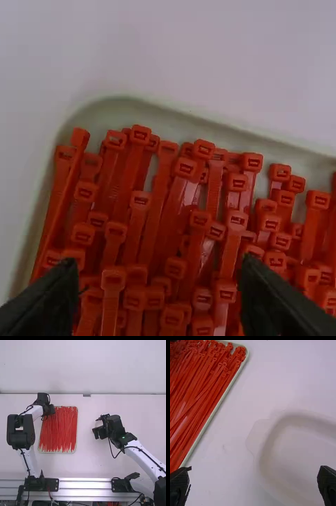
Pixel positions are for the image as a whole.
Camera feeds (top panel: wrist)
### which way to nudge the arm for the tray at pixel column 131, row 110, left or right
Left

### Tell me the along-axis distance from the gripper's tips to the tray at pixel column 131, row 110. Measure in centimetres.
5.8 centimetres

